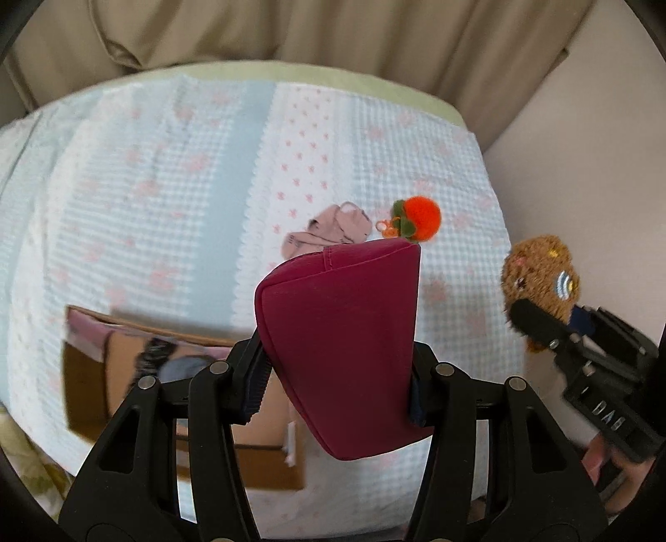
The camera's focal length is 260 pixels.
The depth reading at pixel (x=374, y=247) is 81 mm.
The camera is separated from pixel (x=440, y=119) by 528 mm.
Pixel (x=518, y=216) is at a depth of 590 mm.
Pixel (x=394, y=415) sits 83 mm from the camera.
